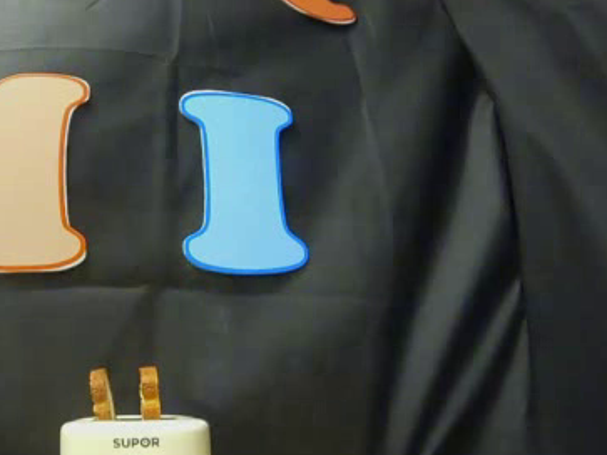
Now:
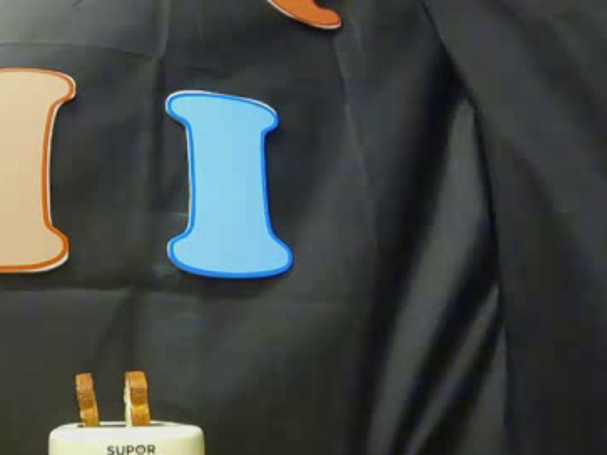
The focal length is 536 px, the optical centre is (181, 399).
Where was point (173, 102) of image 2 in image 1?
[187, 102]
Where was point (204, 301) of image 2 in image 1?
[221, 298]
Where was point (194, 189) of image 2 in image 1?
[209, 188]
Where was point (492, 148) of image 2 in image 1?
[512, 140]
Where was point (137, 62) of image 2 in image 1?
[151, 63]
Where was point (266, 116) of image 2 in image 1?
[280, 113]
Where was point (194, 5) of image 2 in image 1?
[206, 5]
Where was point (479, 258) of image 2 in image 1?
[496, 252]
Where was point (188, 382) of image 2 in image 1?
[205, 377]
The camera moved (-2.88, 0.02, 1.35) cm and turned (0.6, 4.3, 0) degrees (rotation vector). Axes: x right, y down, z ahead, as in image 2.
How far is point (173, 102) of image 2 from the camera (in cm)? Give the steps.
Same point in image 1: (187, 102)
Lens distortion: too large to triangulate
Estimated depth ≈ 64.1 cm
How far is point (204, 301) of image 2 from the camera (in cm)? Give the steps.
Same point in image 1: (221, 298)
Lens distortion: too large to triangulate
Estimated depth ≈ 66.1 cm
